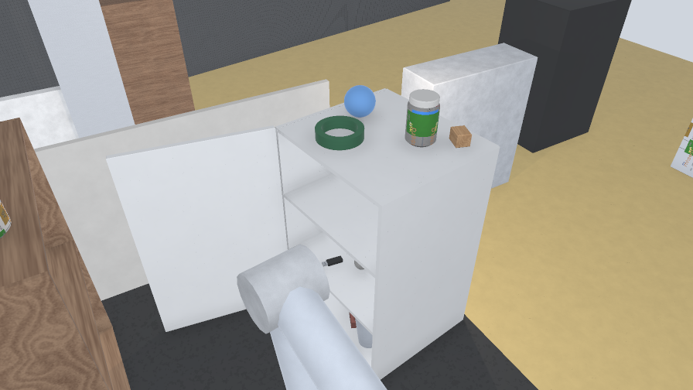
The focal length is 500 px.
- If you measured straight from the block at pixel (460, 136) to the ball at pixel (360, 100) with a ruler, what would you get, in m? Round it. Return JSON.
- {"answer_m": 0.2}
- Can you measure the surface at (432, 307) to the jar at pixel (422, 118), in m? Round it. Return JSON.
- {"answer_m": 0.5}
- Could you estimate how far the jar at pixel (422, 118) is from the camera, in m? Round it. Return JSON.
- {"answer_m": 1.0}
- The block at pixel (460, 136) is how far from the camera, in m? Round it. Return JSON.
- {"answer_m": 1.0}
